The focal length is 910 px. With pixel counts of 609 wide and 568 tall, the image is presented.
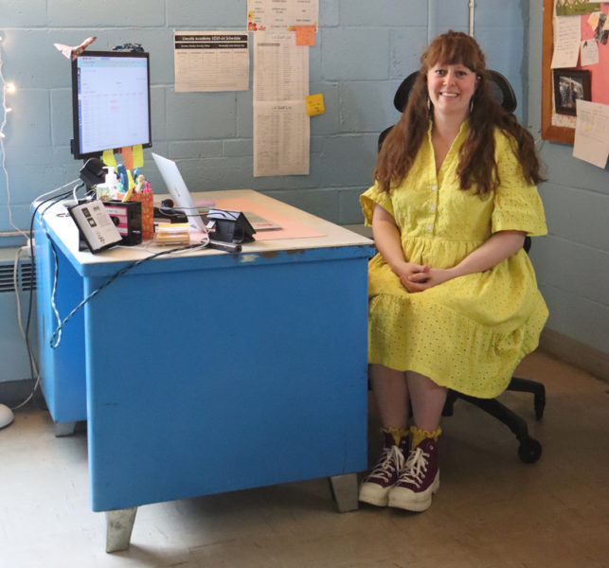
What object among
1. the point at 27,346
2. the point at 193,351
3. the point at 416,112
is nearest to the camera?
the point at 193,351

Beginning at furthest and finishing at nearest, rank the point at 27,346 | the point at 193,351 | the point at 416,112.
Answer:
the point at 27,346 > the point at 416,112 > the point at 193,351

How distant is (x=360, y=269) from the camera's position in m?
2.32

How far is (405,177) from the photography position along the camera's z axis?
8.61 feet

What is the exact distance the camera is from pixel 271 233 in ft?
7.93

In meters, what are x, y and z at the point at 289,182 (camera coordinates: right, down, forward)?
(-0.06, -0.39, 3.49)

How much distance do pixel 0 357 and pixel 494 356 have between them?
5.61 feet

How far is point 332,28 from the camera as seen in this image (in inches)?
134

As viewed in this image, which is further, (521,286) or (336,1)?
(336,1)

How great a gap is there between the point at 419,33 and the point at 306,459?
1.90 metres

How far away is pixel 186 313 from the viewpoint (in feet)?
7.12

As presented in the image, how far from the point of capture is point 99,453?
2.16 metres

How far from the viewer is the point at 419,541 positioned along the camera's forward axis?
226 centimetres

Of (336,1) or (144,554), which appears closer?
(144,554)

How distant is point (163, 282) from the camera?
214 cm

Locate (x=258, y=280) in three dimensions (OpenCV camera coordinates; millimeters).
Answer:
(-113, -8, 2221)

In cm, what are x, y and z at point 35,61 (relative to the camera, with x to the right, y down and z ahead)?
(-91, -75, 307)

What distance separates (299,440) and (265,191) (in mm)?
1370

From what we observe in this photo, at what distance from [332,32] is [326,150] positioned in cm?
44

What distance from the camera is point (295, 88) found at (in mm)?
3406

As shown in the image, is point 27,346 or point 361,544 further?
point 27,346

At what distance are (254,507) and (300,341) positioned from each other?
0.50m

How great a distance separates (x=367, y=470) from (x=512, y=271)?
71 cm
